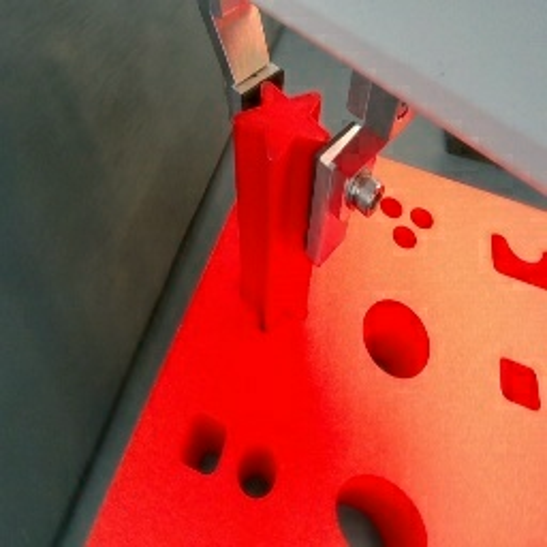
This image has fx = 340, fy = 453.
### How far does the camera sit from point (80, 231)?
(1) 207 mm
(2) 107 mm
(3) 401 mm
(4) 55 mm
(1)

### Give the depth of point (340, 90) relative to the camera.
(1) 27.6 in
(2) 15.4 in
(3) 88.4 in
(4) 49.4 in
(2)

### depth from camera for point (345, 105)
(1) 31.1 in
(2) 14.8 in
(2)

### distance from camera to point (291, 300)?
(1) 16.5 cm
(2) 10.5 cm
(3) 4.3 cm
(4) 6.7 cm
(1)

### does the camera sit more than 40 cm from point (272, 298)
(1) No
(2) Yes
(1)

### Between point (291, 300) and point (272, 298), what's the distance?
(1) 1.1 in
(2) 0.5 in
(2)

